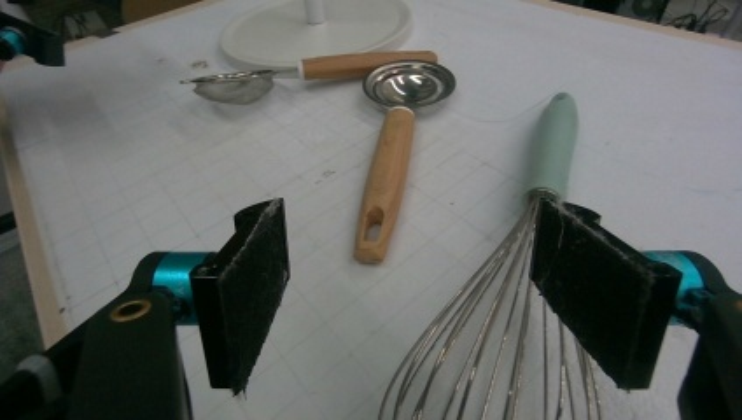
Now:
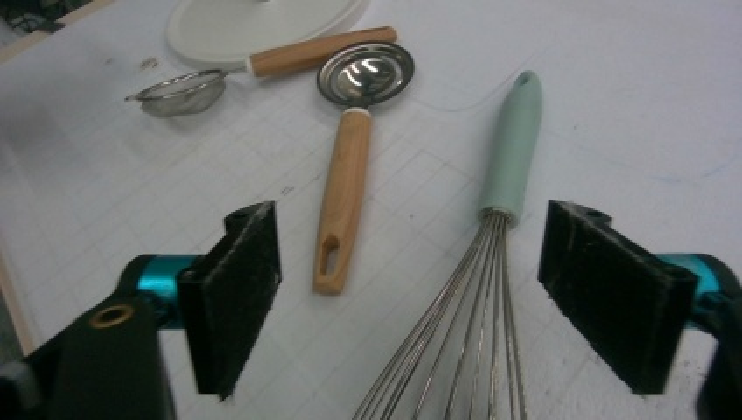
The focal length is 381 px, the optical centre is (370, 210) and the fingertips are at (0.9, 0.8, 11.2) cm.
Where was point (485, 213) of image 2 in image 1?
[530, 196]
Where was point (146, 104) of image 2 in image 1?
[199, 85]
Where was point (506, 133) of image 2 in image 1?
[547, 135]
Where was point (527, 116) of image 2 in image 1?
[566, 123]
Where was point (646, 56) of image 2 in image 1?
[668, 94]
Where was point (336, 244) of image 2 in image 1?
[380, 216]
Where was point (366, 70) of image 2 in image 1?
[410, 82]
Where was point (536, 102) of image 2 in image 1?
[573, 114]
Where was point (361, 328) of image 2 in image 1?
[401, 296]
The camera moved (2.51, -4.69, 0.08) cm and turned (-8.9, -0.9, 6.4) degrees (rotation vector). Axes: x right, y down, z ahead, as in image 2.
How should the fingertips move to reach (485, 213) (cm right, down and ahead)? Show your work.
In image 1: (530, 196)
Lens distortion: small
Without the rotation = (530, 196) rotated by (8.9, 0.9, -6.4) degrees = (535, 117)
Disparity in y = 117 - 213 = -96 px
Pixels from centre = 117 - 210 = -93 px
Depth = (focal length × move down - pixels from centre × move ahead) / disparity = (381 × (-4.69) - (-93) × 0.08) / (-96) = (-1786.89 - (-7.44)) / (-96) = -1779.45 / (-96) = 18.5 cm
Right of the camera = (x - centre x) × depth / focal length = (485 - 370) × 18.5 / 381 = 5.6 cm
Down from the camera = (y - centre y) × depth / focal length = (213 - 210) × 18.5 / 381 = 0.1 cm
Offset = (right, down, depth) - fingertips = (5.6, 0.1, 18.5) - (0.9, 0.8, 11.2) = (4.7, -0.7, 7.3) cm
Between the fingers? no
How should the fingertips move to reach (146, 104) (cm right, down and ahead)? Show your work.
In image 1: (199, 85)
Lens distortion: small
Without the rotation = (199, 85) rotated by (8.9, 0.9, -6.4) degrees = (179, 38)
Disparity in y = 38 - 104 = -66 px
Pixels from centre = 38 - 210 = -172 px
Depth = (focal length × move down - pixels from centre × move ahead) / disparity = (381 × (-4.69) - (-172) × 0.08) / (-66) = (-1786.89 - (-13.76)) / (-66) = -1773.13 / (-66) = 26.9 cm
Right of the camera ≈ -16.0 cm
Down from the camera ≈ -7.6 cm
Offset = (right, down, depth) - fingertips = (-16.0, -7.6, 26.9) - (0.9, 0.8, 11.2) = (-16.9, -8.4, 15.7) cm
Between the fingers? no
